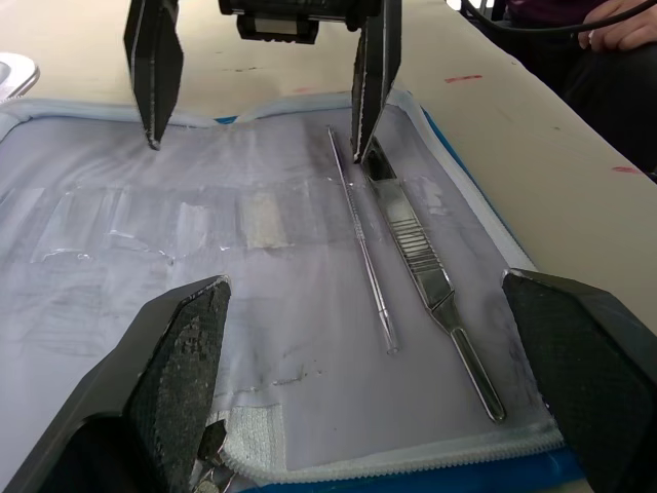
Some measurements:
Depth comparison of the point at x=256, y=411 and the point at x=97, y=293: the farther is the point at x=97, y=293.
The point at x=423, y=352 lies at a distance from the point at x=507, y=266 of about 37 mm.
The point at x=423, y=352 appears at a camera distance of 94 mm.
